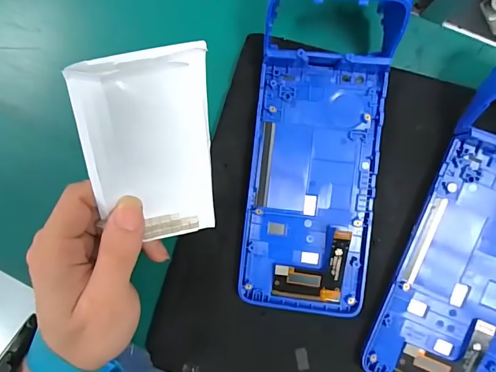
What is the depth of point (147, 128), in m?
0.218
